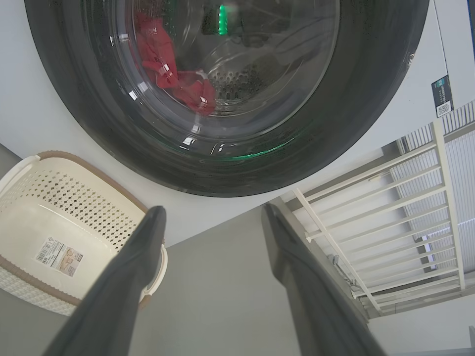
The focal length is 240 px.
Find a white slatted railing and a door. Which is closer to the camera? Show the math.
White slatted railing: at (391, 207), depth: about 160.9 cm
Door: at (94, 124), depth: about 36.9 cm
Depths: 36.9 < 160.9
Answer: door
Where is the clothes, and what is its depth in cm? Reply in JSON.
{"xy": [170, 74], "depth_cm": 43.4}
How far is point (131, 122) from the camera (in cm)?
37.1
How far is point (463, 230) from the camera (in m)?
1.758
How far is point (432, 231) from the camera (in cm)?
170.2
